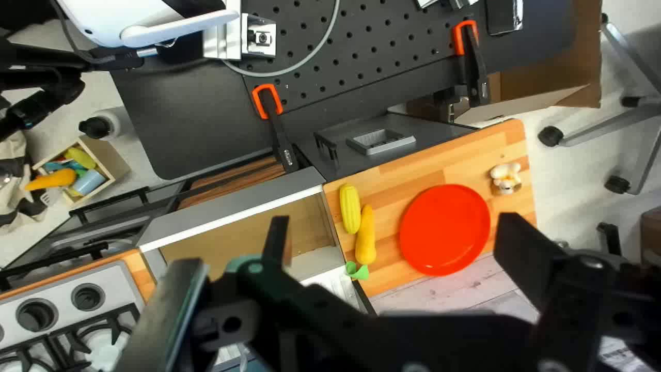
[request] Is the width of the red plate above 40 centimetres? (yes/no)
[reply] No.
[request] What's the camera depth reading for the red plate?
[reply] About 72.5 centimetres.
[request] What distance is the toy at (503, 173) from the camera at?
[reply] About 70.2 centimetres.
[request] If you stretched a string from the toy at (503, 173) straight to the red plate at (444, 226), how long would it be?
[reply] About 14.5 centimetres.
